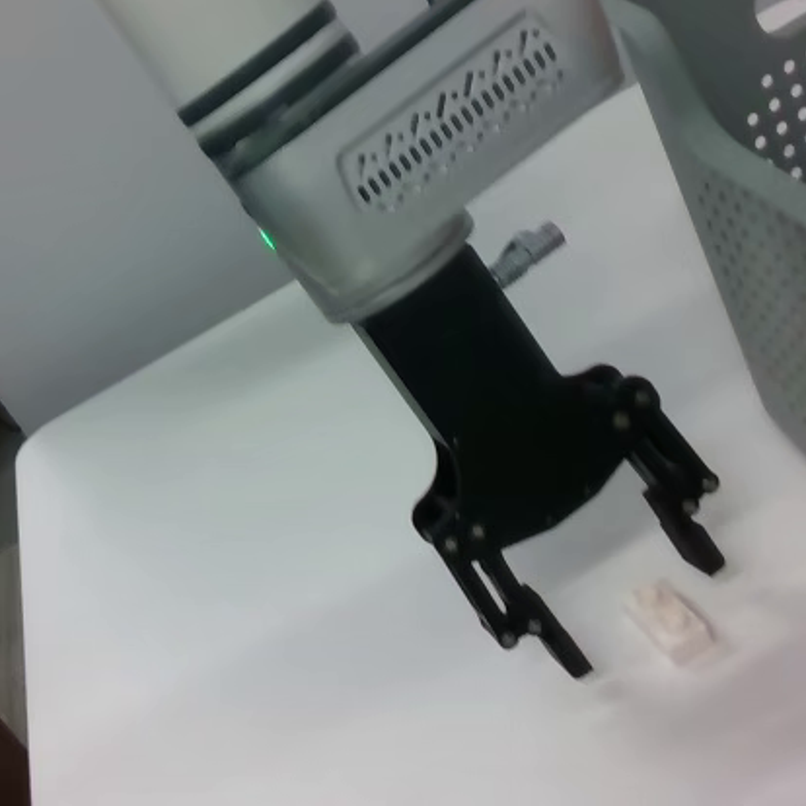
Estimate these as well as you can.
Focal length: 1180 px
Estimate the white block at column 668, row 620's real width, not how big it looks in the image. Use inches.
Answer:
0.8 in
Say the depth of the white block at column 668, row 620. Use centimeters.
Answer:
41.5 cm
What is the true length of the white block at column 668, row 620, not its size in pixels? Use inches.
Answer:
1.4 in
